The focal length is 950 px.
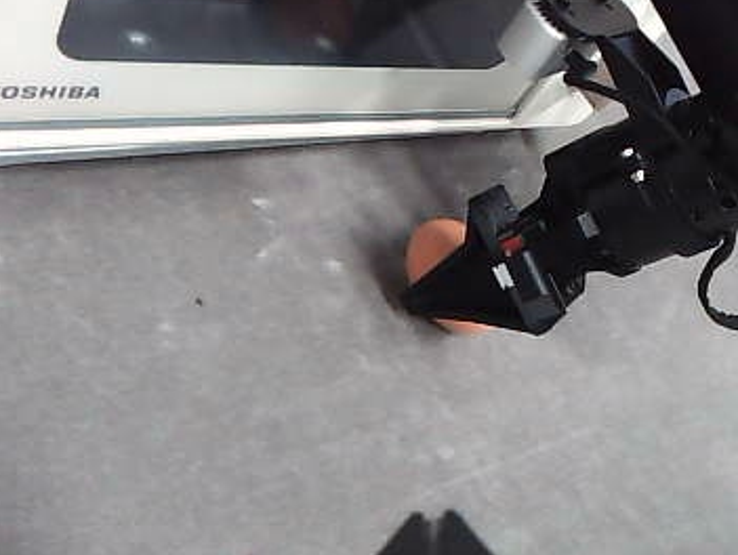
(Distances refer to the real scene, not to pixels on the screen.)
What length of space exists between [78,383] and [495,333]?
0.204 meters

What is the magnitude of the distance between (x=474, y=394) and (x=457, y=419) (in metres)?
0.019

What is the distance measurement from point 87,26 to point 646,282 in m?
0.348

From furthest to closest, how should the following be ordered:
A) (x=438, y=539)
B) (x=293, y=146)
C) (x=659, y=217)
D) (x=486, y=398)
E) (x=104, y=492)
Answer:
1. (x=293, y=146)
2. (x=486, y=398)
3. (x=659, y=217)
4. (x=104, y=492)
5. (x=438, y=539)

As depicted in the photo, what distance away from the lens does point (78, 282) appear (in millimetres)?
382

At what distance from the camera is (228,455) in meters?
0.366

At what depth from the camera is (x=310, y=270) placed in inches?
17.30

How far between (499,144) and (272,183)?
166 millimetres

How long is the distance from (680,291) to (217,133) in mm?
300

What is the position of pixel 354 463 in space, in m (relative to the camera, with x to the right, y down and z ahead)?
(-0.006, 0.076, 0.389)

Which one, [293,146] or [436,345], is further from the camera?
[293,146]

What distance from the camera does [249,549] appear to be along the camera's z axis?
34.8 cm

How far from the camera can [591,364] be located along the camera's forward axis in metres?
0.490

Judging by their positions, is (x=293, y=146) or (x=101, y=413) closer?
(x=101, y=413)

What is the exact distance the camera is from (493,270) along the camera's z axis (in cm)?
41.2

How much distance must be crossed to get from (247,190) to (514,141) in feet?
0.635

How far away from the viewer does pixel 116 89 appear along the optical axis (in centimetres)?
37.2

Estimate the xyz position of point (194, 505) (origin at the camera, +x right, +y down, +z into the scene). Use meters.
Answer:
(-0.063, 0.083, 0.348)

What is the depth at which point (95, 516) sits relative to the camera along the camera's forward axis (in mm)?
331

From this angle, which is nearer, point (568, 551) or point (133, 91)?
point (133, 91)

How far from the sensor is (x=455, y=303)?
429mm

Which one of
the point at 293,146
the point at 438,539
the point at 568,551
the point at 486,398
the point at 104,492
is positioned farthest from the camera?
the point at 293,146

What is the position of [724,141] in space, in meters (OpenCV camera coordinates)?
(0.128, -0.049, 0.338)
